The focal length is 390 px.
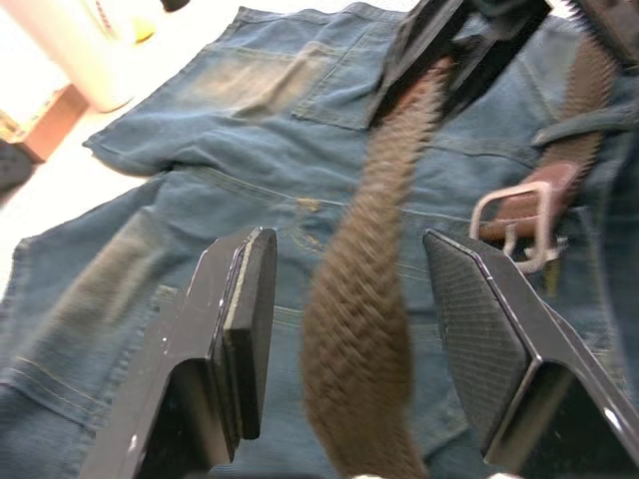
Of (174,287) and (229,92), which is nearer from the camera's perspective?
(174,287)

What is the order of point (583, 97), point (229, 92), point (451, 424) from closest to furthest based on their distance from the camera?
point (451, 424), point (583, 97), point (229, 92)

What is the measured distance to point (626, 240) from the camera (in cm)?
19.7

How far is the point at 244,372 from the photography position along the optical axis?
6.5 centimetres

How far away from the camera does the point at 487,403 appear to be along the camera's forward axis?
69mm

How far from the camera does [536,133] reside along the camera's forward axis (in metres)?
0.255

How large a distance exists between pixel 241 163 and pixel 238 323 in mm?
279

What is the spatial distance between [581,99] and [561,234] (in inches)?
3.66

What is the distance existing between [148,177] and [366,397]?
1.164ft

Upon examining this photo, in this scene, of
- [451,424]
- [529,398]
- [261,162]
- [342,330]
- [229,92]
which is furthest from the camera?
[229,92]

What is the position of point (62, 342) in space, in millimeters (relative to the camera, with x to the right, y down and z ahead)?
(-162, 67, 247)

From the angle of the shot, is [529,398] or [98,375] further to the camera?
[98,375]

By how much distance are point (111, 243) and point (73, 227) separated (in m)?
0.095

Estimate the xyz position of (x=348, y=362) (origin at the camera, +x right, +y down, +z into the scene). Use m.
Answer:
(0.007, 0.029, 0.090)

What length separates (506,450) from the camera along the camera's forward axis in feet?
0.220

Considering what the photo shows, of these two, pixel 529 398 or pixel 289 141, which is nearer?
pixel 529 398

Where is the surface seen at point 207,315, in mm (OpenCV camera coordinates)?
(-18, 13, 65)

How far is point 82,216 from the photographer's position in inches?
14.35

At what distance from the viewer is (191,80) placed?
471 mm

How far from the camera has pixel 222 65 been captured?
18.39 inches

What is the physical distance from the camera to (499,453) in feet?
0.223

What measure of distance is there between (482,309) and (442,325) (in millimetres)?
22

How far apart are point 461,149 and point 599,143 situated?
81mm
